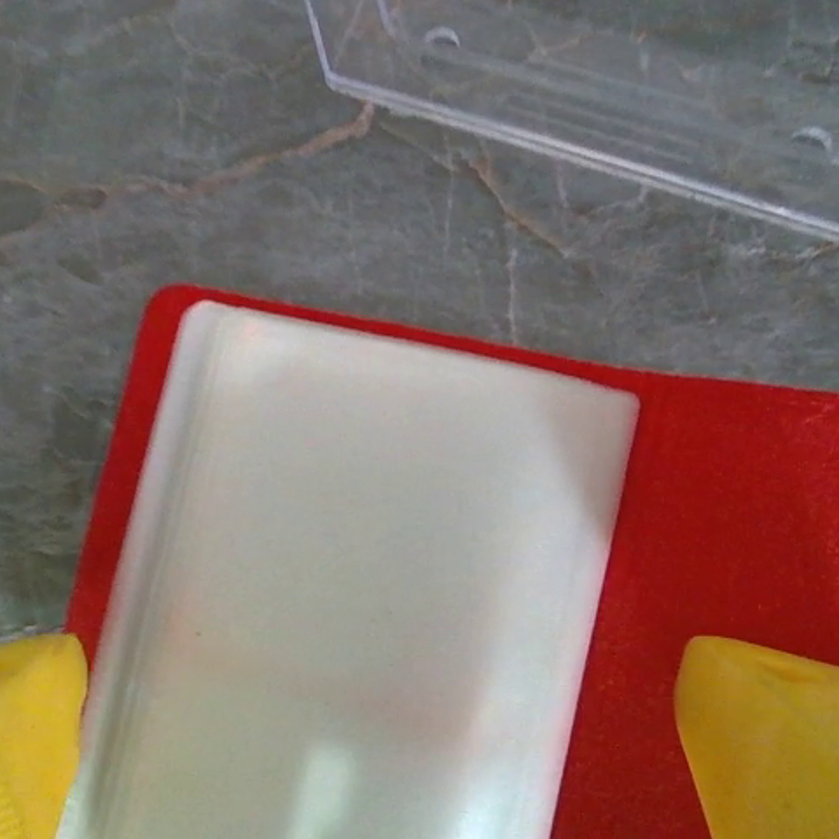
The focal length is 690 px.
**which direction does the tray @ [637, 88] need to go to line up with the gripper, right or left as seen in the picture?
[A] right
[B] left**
B

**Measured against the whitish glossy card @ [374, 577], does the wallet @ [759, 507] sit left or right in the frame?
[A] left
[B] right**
B

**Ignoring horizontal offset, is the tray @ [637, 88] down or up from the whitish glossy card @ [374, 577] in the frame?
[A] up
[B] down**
A

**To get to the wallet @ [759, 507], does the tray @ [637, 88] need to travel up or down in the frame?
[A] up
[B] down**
B

